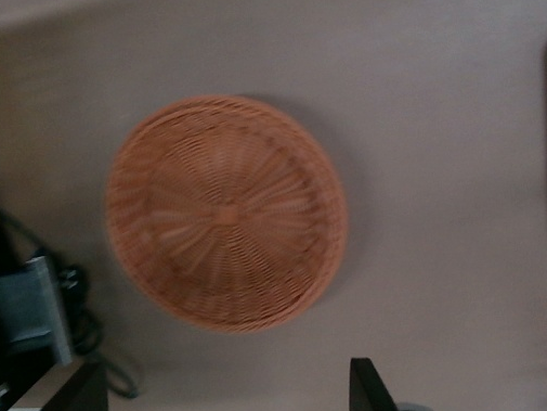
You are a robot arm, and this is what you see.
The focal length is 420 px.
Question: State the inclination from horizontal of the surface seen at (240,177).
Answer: 2 degrees

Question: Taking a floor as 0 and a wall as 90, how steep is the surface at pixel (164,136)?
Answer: 53 degrees

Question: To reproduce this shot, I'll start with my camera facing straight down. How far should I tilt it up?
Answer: 17 degrees

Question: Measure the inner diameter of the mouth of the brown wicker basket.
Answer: 27 cm

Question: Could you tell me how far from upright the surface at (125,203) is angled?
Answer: 37 degrees

